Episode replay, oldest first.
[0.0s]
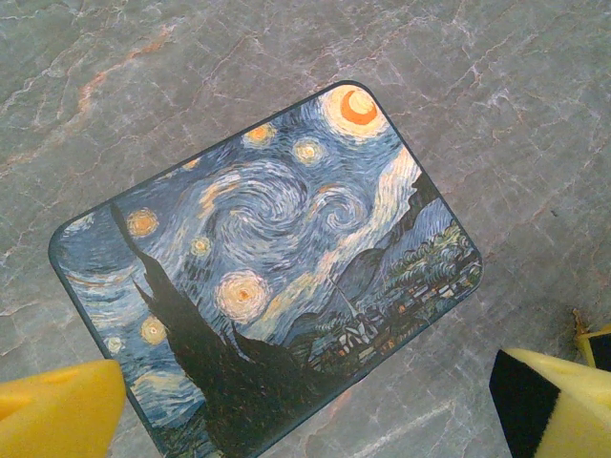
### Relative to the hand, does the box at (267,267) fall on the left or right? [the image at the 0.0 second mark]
left

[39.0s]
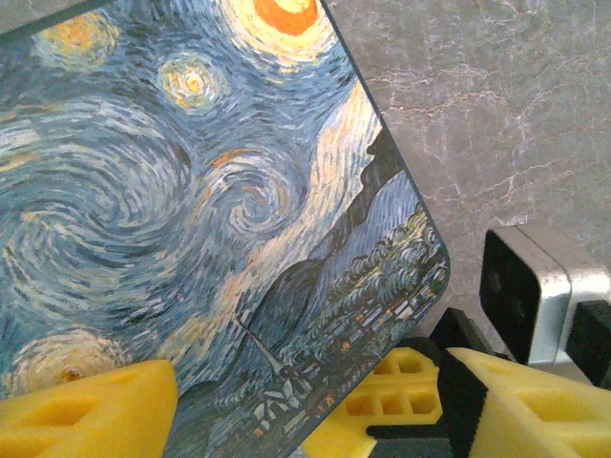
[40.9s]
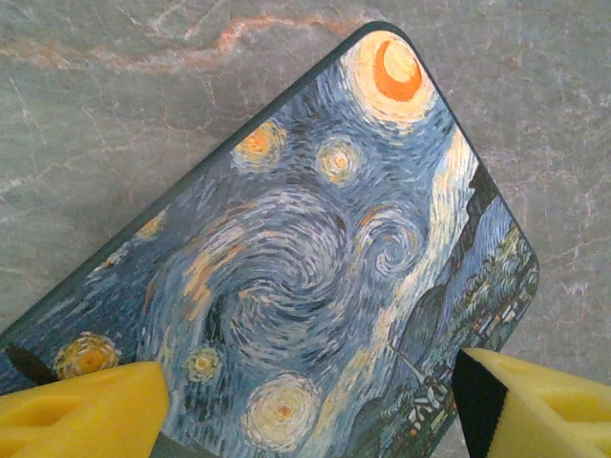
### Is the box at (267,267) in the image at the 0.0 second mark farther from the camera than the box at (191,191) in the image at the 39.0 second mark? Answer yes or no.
Yes

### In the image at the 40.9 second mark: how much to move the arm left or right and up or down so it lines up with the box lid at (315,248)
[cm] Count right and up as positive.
0.3, 1.8

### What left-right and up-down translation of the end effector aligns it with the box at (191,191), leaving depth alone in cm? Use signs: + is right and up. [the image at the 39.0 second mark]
-2.8, 4.0

